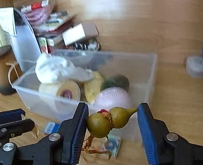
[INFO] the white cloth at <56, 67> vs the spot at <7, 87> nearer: The white cloth at <56, 67>.
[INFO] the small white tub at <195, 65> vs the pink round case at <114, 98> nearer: The pink round case.
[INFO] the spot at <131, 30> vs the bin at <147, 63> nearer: The bin at <147, 63>.
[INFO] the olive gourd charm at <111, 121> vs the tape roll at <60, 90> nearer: The olive gourd charm.
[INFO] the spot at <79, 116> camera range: 10.4 cm.
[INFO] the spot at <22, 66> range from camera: 47.4 cm.
